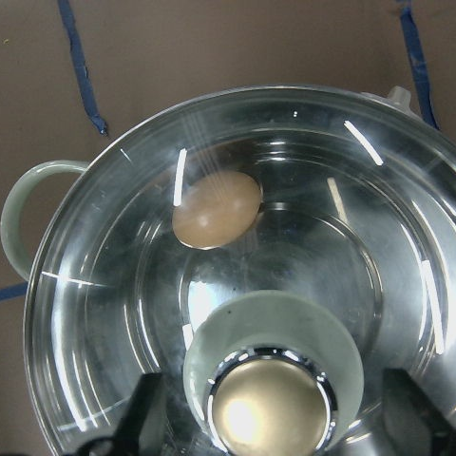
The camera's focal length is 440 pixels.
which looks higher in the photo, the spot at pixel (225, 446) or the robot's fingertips The robot's fingertips are higher in the photo.
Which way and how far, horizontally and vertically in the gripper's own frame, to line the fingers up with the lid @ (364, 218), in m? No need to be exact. Aligning the claw with the lid @ (364, 218) in the gripper frame takes 0.06m to the right and 0.05m up.
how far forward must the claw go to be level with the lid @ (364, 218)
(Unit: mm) The forward distance from the fingertips along the gripper's axis to the lid @ (364, 218) is 111mm.
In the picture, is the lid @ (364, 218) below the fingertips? No.
